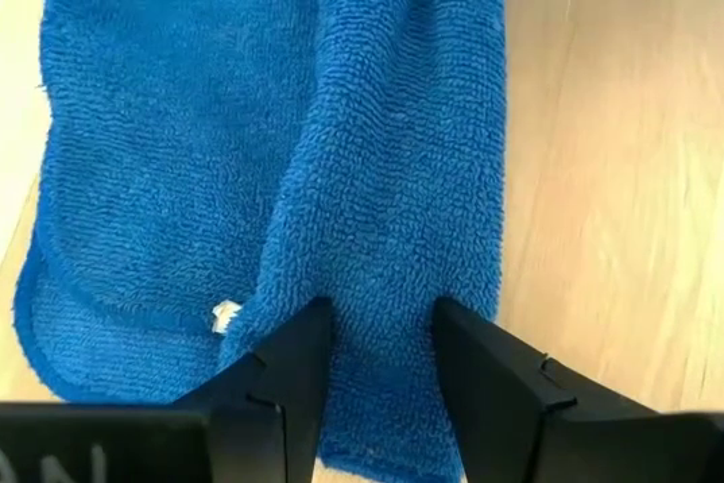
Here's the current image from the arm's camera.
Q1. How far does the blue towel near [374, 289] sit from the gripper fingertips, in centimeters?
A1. 1.5 centimeters

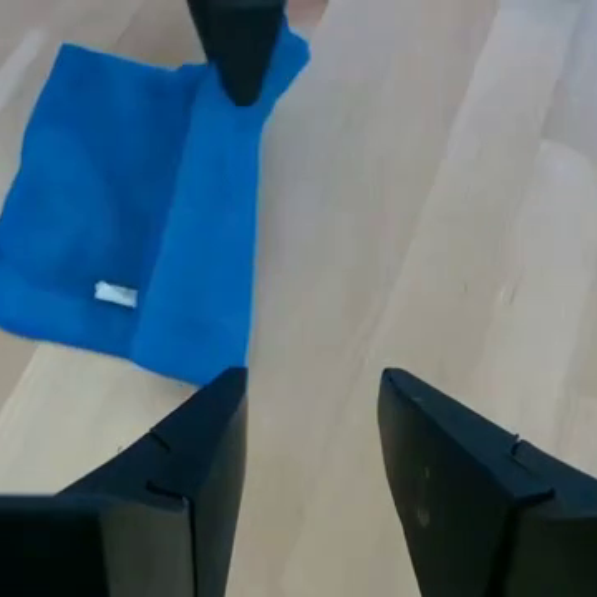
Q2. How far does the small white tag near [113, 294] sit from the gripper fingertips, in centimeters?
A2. 15.9 centimeters

